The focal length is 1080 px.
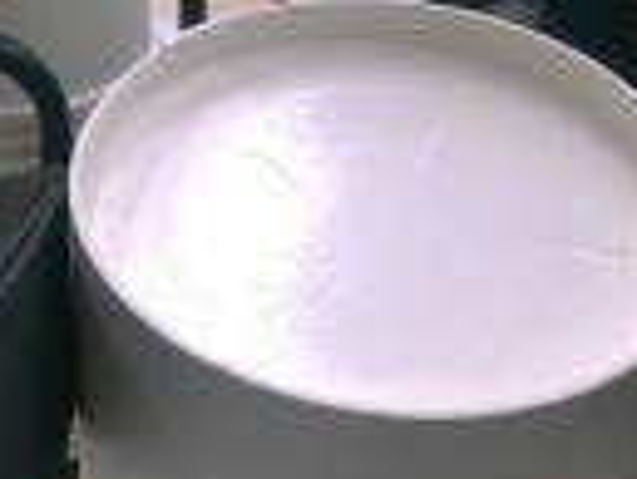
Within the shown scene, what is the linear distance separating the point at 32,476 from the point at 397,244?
0.036 metres

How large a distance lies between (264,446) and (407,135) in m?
0.034

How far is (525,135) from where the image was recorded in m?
0.099

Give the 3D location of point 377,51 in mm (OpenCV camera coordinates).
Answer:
(6, -18, 106)

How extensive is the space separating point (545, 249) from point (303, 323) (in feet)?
0.071

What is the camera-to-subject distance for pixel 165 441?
0.269 ft

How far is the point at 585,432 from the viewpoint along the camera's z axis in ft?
0.259

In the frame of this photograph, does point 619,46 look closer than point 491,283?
No

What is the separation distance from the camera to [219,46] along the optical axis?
0.103 meters

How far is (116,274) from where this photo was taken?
0.085m

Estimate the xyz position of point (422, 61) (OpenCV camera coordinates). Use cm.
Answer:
(1.0, -1.7, 10.5)

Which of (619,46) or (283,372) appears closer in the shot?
(283,372)

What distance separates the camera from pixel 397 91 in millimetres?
102

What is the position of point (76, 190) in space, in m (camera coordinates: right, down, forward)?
(-0.020, -0.004, 0.087)

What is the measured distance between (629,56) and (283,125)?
10.4cm

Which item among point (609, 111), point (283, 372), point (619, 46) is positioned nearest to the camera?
point (283, 372)

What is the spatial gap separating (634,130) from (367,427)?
1.71 inches

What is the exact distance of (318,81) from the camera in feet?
0.335

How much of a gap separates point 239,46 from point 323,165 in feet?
0.057

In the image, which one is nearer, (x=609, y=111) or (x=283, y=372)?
(x=283, y=372)

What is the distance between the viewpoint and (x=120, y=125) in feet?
0.316

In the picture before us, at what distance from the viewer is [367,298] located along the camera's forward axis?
0.278 ft

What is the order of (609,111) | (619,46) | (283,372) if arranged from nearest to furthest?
1. (283,372)
2. (609,111)
3. (619,46)
